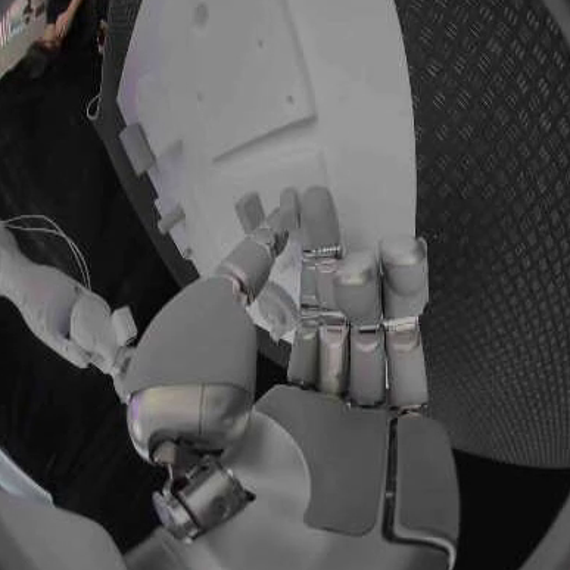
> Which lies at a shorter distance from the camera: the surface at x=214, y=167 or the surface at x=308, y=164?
the surface at x=308, y=164
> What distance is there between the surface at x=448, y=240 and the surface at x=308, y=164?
about 0.090 m
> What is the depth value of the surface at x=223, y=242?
about 0.234 m
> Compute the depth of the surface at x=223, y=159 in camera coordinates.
about 0.154 m
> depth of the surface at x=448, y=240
about 0.092 m
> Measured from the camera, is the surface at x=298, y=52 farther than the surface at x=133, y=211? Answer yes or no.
no
